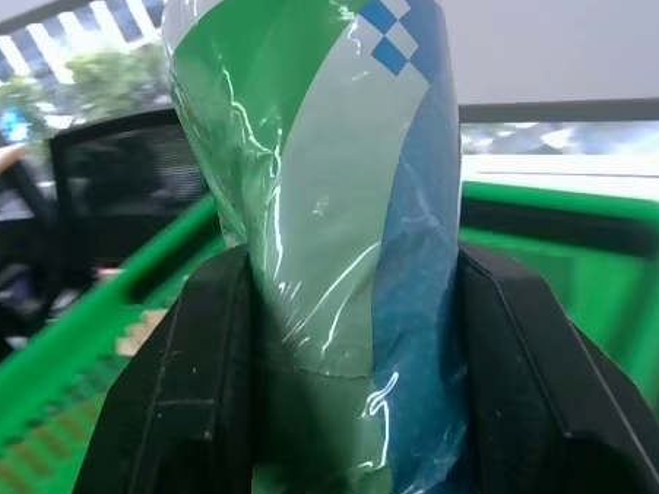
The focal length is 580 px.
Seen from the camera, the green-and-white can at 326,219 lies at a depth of 8 centimetres.
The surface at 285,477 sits 8 centimetres from the camera.
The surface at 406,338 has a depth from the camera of 7 centimetres.
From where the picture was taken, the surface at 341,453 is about 7 centimetres away.
